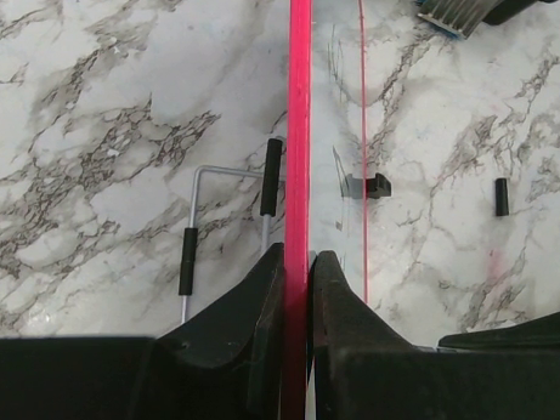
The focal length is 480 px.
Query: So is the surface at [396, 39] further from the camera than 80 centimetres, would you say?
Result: Nope.
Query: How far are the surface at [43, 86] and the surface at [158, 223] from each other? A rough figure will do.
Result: 13 centimetres.
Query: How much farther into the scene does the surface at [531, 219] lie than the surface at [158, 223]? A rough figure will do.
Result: 12 centimetres.
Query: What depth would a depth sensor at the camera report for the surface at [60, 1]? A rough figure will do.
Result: 39 centimetres.
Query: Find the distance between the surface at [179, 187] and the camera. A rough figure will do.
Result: 39 centimetres.
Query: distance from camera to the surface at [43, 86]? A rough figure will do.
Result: 37 centimetres.
